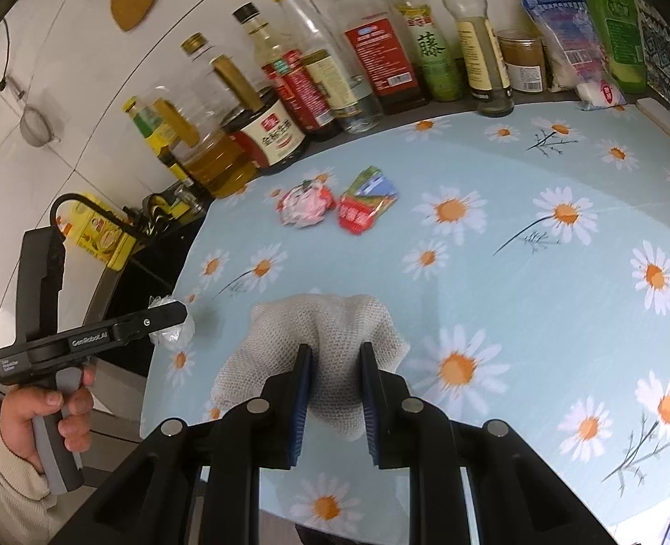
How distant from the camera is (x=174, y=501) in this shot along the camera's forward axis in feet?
0.134

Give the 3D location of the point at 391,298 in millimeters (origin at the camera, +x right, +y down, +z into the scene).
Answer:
(44, 20, 215)

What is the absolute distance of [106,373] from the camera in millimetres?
407

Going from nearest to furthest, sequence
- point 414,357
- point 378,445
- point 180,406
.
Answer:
1. point 378,445
2. point 414,357
3. point 180,406

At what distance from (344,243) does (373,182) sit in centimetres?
6.6

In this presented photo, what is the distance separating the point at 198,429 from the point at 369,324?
0.265 feet

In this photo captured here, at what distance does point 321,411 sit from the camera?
111 millimetres

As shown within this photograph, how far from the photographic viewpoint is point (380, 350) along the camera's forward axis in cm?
12.6

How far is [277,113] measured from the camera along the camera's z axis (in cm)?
35.2

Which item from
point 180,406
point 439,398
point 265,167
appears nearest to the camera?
point 439,398

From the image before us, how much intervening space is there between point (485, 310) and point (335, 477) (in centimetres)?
15.6

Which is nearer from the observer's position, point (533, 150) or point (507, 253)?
point (507, 253)

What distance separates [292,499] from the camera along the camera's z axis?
0.160 metres

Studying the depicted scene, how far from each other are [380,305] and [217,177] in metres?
0.414

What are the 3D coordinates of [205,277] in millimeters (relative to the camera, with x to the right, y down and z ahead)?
(-179, 5, 363)

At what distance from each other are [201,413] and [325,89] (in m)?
0.409

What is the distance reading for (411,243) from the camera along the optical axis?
0.233 meters

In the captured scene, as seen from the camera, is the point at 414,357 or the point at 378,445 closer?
the point at 378,445

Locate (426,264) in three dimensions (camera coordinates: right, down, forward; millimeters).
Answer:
(72, -7, 215)

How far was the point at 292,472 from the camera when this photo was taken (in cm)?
17.3

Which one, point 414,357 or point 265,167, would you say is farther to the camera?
point 265,167

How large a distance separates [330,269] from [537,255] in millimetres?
179

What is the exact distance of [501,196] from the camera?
0.211 meters
